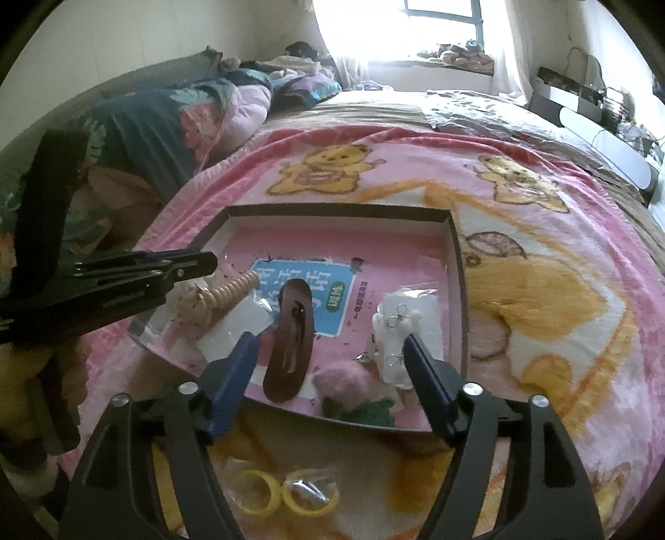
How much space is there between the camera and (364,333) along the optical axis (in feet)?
0.684

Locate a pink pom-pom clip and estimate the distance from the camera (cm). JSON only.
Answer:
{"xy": [342, 380], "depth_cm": 14.9}

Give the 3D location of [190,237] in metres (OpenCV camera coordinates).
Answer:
(-0.226, -0.058, 0.370)

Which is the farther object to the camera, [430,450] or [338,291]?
[338,291]

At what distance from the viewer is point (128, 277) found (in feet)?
0.330

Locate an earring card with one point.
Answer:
(409, 328)

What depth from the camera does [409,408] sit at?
0.158 meters

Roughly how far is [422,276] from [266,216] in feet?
0.700

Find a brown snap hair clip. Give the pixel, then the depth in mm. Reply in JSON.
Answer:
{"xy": [291, 337], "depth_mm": 193}

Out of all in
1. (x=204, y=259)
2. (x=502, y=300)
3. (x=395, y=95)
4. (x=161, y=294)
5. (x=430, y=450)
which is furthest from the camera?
(x=395, y=95)

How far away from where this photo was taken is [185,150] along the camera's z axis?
425 mm

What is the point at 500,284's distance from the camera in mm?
223

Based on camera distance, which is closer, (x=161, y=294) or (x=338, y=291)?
(x=161, y=294)

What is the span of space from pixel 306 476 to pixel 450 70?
292.5 cm

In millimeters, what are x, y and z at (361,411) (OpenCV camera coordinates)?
(23, 99, 163)

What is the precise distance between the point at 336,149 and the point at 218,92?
0.337 metres

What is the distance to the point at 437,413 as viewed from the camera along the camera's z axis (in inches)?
2.73

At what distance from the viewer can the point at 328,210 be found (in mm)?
303

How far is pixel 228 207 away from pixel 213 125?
0.287 metres

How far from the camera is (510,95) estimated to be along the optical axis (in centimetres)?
152.8
